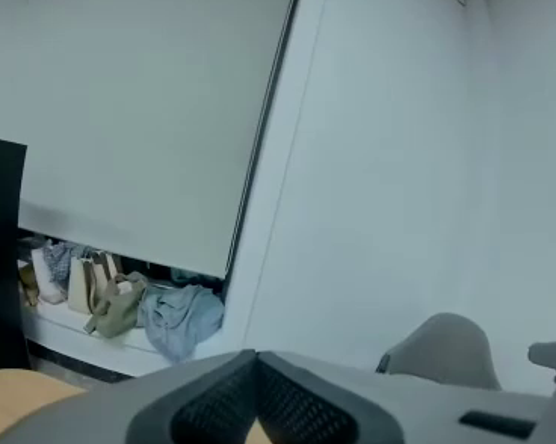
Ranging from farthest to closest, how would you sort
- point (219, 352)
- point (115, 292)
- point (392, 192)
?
point (392, 192)
point (219, 352)
point (115, 292)

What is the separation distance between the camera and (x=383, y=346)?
100.7cm

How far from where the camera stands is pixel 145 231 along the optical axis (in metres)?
0.956

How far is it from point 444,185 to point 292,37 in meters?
0.955

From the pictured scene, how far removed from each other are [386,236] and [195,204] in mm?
853

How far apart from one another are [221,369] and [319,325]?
96.4cm

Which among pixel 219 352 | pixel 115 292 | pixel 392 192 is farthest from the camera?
pixel 392 192

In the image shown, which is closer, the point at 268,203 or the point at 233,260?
the point at 268,203

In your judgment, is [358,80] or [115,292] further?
[358,80]

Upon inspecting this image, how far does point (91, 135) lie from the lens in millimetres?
860

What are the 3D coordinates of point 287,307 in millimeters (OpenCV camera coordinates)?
(44, 353, 908)

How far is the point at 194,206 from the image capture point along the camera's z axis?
98.8 centimetres

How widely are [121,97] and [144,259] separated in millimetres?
781

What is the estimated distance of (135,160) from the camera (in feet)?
3.007

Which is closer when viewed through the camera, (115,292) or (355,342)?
(115,292)

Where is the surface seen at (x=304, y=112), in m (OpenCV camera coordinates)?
(0.106, -0.428, 0.858)

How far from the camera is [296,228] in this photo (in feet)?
2.915

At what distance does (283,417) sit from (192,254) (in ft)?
3.317

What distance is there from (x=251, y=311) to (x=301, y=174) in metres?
0.581

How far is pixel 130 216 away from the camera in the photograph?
0.937 m

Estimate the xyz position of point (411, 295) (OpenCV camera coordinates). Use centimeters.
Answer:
(65.9, 34.7, 101.1)

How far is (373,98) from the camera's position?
90.6 centimetres

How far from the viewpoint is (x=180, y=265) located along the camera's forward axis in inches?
39.28
